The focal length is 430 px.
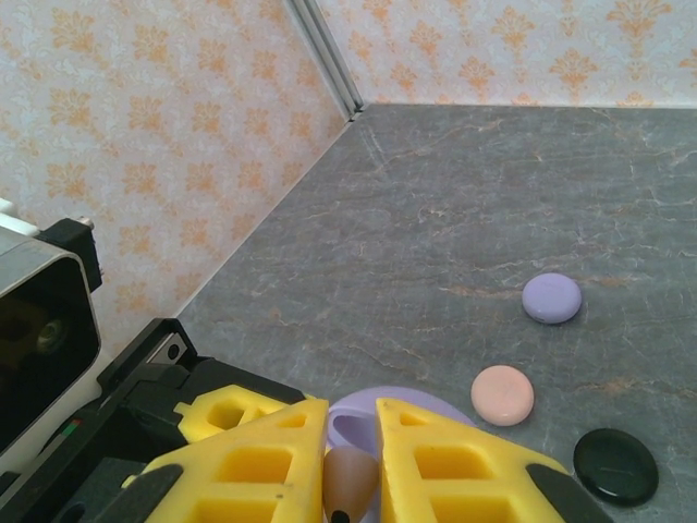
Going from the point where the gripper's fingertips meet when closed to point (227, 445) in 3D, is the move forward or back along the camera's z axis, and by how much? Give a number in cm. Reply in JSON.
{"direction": "back", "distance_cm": 2.4}

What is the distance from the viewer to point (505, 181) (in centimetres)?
52.2

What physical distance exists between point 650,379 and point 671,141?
27.9cm

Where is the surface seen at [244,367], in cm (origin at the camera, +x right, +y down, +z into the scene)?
(-13.1, 13.3, 51.5)

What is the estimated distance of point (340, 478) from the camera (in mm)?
87

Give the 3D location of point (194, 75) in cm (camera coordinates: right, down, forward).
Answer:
(-24.6, -28.3, 65.6)

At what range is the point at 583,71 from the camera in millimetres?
538

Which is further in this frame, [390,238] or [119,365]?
[390,238]

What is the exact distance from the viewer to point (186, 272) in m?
0.728

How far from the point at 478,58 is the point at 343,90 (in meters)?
0.299

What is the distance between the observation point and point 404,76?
74.0cm

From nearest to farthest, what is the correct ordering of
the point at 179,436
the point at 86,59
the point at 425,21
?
the point at 179,436 → the point at 86,59 → the point at 425,21

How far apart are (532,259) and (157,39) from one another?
58.8 cm

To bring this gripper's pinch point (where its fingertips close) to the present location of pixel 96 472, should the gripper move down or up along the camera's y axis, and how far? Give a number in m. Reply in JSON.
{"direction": "down", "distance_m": 0.024}

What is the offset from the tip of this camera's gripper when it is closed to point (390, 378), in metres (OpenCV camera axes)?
(0.037, 0.084, 0.326)

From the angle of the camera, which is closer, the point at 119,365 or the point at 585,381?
the point at 119,365

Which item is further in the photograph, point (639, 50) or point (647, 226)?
point (639, 50)

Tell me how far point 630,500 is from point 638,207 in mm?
274

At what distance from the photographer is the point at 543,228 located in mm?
453

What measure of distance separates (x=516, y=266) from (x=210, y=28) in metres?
0.576

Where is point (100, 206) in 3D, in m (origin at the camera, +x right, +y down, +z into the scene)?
(-0.366, -0.075, 0.612)

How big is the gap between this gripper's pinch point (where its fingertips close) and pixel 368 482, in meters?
0.013

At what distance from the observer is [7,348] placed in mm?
92

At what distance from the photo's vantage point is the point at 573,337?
367 mm

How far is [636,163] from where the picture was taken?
45.3 centimetres

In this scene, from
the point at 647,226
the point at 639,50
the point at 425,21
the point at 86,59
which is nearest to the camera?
the point at 647,226

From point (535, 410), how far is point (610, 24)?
438mm
